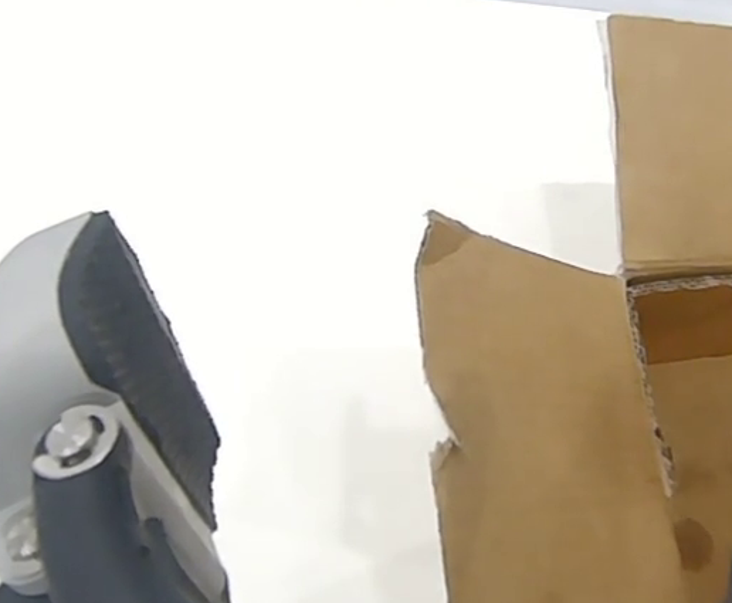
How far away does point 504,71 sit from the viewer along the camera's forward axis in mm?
523

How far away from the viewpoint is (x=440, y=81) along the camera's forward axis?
0.510 metres

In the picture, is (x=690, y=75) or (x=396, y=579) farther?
(x=396, y=579)

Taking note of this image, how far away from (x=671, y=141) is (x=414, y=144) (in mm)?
226

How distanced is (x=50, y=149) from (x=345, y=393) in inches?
9.25

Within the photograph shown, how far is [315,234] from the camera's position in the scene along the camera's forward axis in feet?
1.479

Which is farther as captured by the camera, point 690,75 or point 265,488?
point 265,488

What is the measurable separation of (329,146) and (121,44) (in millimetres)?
156

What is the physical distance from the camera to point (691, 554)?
1.320 feet

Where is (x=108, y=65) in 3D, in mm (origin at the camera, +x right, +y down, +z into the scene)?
(-170, -157, 472)

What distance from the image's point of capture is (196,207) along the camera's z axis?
44.5 cm

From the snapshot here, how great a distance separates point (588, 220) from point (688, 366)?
12.8 centimetres

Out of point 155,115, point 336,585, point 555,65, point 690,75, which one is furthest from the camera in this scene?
point 555,65

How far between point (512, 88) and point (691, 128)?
0.246 m

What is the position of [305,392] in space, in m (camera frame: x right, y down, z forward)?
(-0.034, 0.052, 0.415)

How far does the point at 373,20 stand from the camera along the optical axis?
52.0 centimetres

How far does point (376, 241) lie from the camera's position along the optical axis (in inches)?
17.91

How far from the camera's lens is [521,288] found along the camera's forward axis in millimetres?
234

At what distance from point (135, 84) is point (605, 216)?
341 mm

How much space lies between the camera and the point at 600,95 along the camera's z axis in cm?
53.1

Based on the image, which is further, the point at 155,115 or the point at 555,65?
the point at 555,65

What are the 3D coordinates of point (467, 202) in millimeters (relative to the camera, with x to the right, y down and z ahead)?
(71, -70, 477)

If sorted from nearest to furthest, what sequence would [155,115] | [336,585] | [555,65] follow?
[336,585], [155,115], [555,65]
